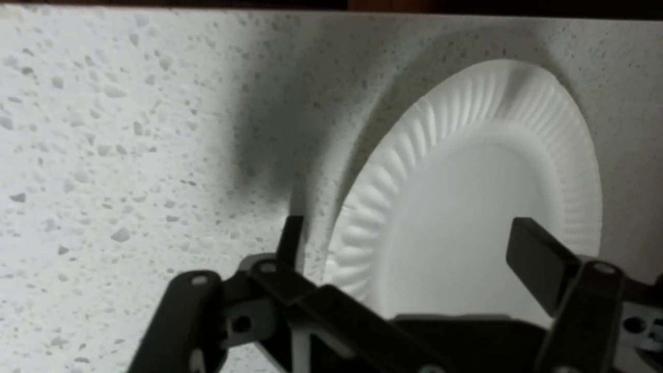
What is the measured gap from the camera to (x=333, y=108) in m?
0.159

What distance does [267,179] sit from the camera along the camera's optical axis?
0.150 m

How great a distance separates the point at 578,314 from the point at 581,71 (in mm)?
224

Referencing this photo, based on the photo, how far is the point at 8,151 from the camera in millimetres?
108

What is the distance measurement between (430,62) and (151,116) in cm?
12.6

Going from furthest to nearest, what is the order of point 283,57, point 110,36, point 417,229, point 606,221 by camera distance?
1. point 606,221
2. point 417,229
3. point 283,57
4. point 110,36

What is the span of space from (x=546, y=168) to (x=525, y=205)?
0.097 feet

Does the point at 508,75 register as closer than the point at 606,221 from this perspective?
Yes

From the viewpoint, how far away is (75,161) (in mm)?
116

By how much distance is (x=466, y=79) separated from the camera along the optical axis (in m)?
0.194

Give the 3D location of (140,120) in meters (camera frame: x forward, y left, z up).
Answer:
(0.123, 0.063, 0.022)

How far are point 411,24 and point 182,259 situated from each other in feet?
0.455

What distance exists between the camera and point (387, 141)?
0.578ft

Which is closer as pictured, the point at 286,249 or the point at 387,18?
the point at 286,249

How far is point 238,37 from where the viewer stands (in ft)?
0.440

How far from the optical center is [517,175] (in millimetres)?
235

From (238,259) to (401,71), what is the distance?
0.359 ft

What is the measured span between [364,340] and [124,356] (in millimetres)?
102

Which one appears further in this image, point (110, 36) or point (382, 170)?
point (382, 170)

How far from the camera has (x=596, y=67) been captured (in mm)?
260

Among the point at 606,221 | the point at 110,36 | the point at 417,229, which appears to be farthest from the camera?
the point at 606,221

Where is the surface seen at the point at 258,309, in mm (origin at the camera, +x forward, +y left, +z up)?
(114, 23, -36)

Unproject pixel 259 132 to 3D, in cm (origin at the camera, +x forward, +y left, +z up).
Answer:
(14.5, 2.8, 2.1)
